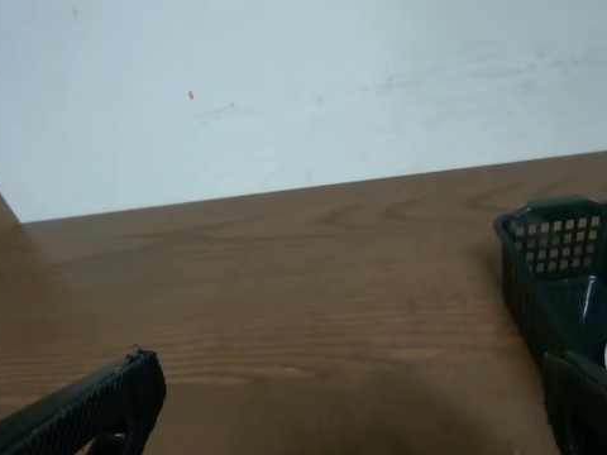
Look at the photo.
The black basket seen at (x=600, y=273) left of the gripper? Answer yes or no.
No.
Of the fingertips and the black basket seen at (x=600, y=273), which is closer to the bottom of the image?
The fingertips.
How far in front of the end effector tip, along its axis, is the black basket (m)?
0.275 meters.
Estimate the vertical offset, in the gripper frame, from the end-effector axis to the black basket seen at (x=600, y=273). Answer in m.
0.147 meters down.
